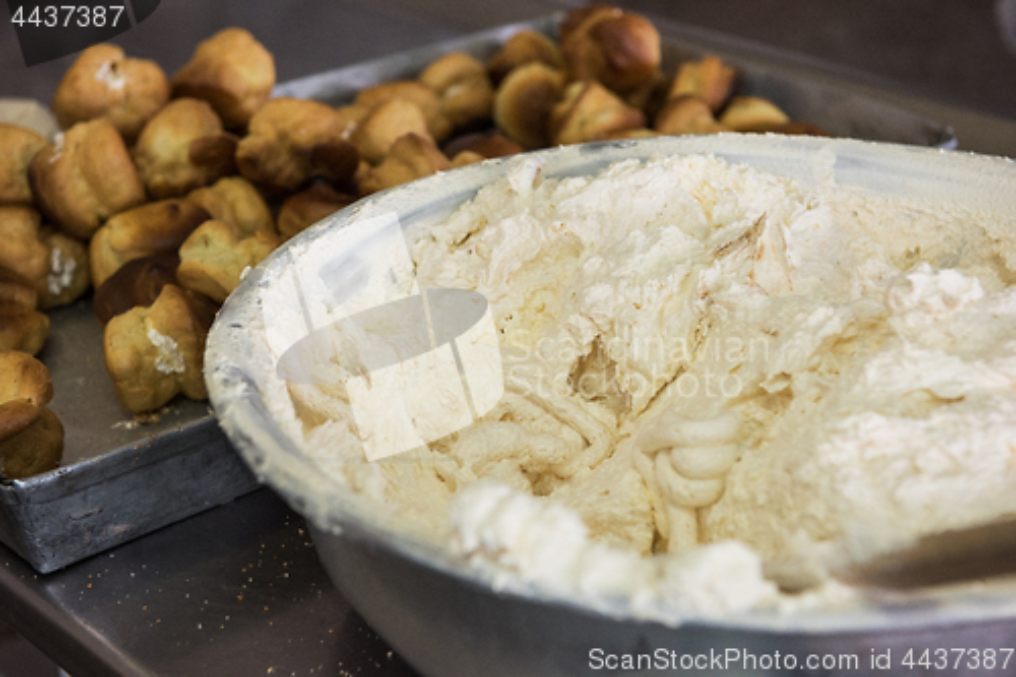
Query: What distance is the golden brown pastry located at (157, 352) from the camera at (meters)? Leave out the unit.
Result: 0.604
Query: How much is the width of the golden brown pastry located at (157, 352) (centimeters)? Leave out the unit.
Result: 6.0
